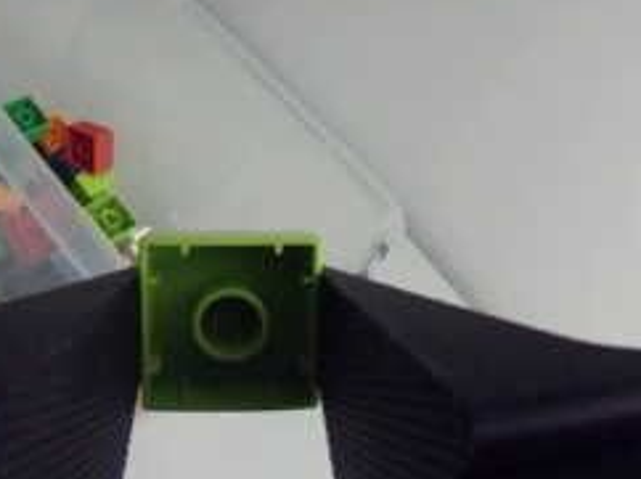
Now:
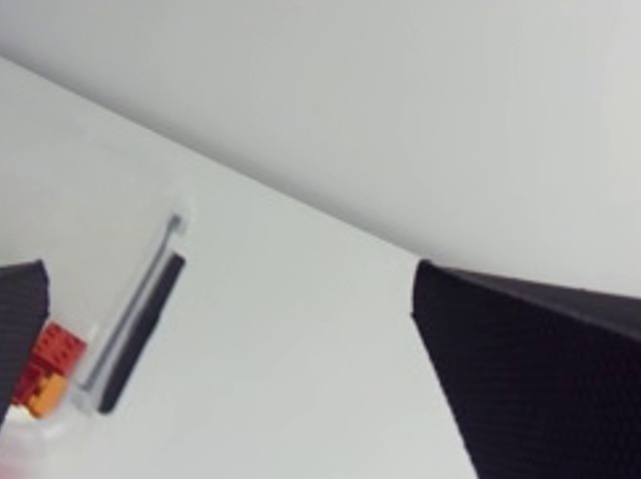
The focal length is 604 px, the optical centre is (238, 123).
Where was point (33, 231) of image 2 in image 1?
[225, 204]
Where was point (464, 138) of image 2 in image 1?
[589, 264]
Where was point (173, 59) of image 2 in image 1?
[369, 92]
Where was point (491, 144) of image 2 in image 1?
[608, 277]
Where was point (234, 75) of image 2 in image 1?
[418, 128]
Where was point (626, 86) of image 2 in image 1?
out of view
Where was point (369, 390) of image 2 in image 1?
hidden
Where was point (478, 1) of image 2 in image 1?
out of view
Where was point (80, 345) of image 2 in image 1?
hidden
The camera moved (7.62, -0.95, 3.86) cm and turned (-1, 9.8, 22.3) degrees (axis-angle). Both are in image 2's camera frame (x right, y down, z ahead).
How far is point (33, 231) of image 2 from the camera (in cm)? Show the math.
Match in image 1: (225, 204)
Lens distortion: too large to triangulate
Depth ≈ 36.8 cm
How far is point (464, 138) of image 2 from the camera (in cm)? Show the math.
Match in image 1: (589, 264)
Lens distortion: too large to triangulate
Depth ≈ 56.7 cm
